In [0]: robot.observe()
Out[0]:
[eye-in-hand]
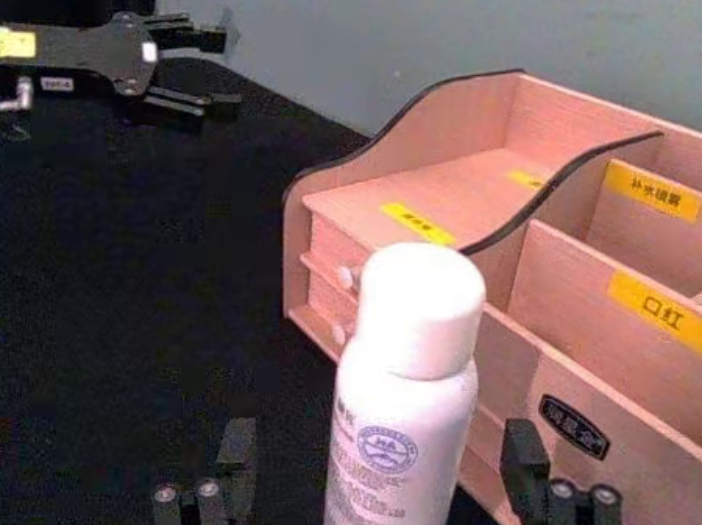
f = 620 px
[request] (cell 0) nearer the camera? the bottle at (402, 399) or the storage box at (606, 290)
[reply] That's the bottle.
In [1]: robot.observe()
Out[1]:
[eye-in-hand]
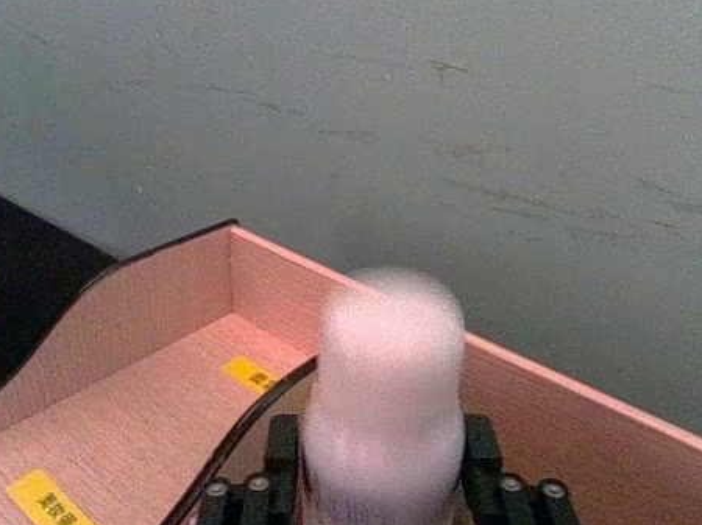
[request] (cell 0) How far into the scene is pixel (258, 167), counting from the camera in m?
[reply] The depth is 0.585 metres.
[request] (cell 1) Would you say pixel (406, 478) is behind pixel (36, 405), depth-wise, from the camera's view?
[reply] no
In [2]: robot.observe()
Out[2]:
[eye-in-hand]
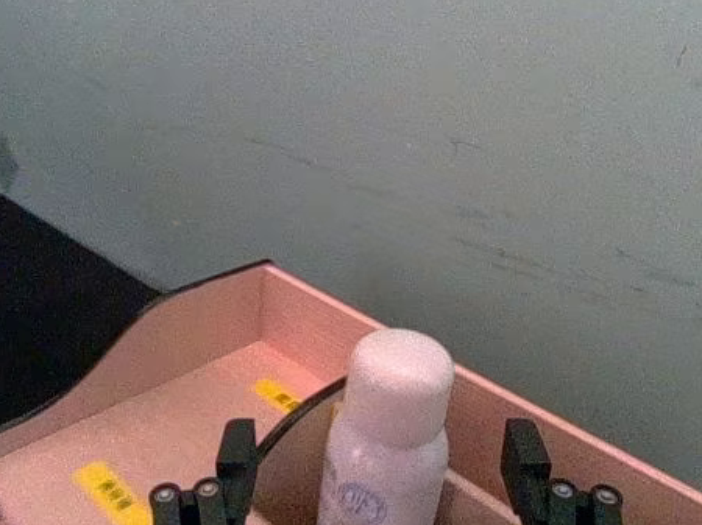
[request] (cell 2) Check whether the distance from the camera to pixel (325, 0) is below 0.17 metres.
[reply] no
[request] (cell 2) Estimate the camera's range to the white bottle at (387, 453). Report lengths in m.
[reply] The white bottle at (387, 453) sits about 0.204 metres away.
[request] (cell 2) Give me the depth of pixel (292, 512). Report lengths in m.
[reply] Around 0.290 metres.
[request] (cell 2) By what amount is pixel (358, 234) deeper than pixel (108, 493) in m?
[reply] 0.159 metres.
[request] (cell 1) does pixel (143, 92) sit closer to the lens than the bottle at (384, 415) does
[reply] no
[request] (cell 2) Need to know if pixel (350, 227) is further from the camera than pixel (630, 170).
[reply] yes
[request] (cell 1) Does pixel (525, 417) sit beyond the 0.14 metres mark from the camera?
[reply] yes
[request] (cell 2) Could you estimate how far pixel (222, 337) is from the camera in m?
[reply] I'd say 0.372 metres.
